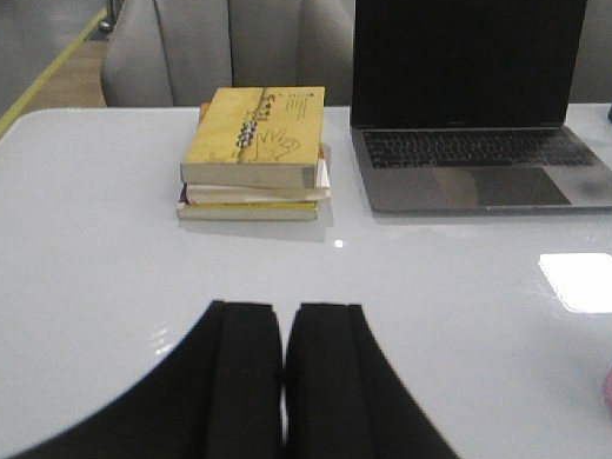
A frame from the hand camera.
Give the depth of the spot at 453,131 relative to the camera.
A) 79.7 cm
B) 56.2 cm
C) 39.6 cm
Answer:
A) 79.7 cm
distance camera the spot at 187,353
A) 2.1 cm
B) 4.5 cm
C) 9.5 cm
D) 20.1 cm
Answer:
C) 9.5 cm
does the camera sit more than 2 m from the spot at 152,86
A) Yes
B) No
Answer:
B) No
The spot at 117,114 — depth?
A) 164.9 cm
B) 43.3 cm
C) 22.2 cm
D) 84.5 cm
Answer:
D) 84.5 cm
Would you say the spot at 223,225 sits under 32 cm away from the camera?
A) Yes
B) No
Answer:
B) No
